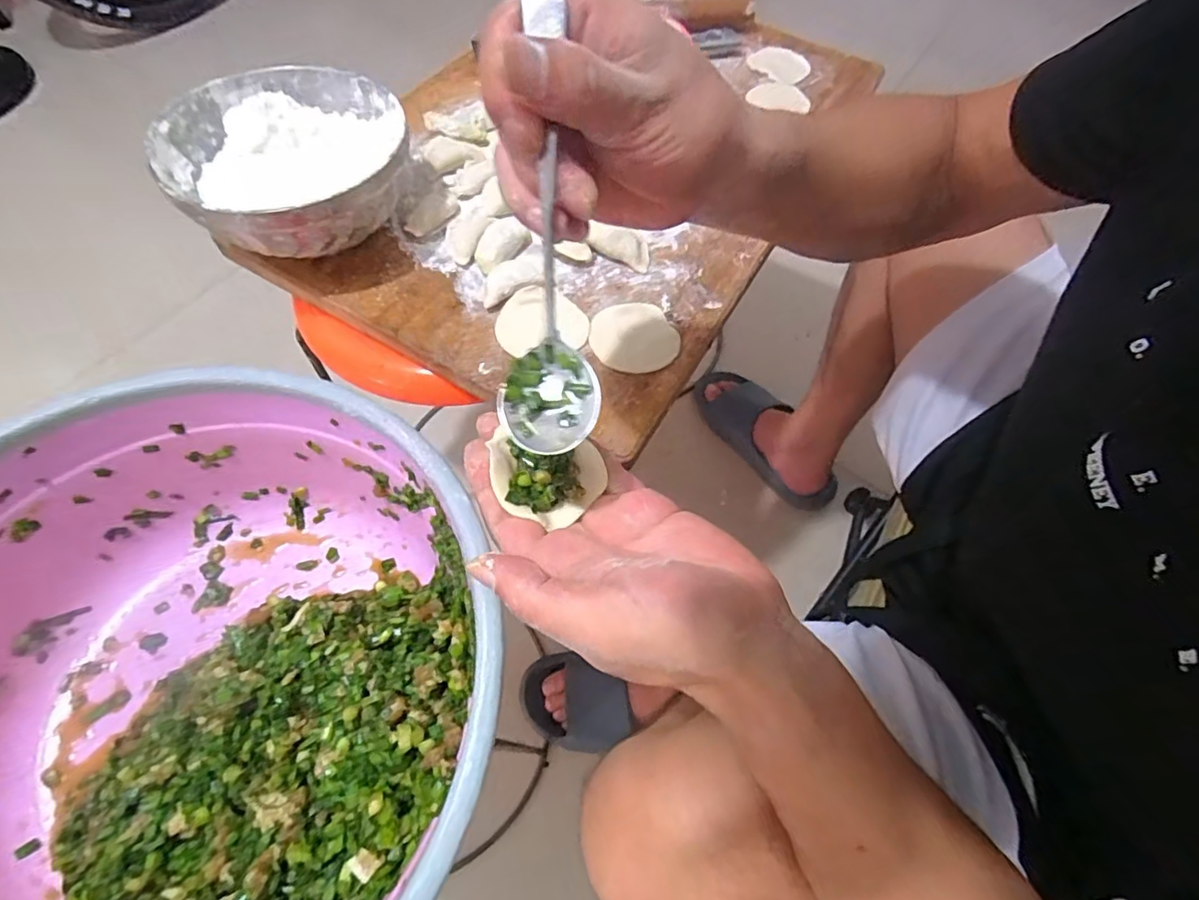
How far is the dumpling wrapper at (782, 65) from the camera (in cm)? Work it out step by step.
Edges: (749, 54), (809, 74)
Actual span ≈ 7.0 cm
Apparent span = √((809 − 749)² + (74 − 54)²) = 63 px
Focal length ≈ 550 px
Depth = focal length × actual span / apparent span = 550 × 7.0 / 63 = 61.1 cm
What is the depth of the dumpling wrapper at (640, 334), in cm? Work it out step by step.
Edges: (588, 338), (681, 338)
Actual span ≈ 6.9 cm
Apparent span = 681 − 588 = 93 px
Depth = focal length × actual span / apparent span = 550 × 6.9 / 93 = 40.8 cm
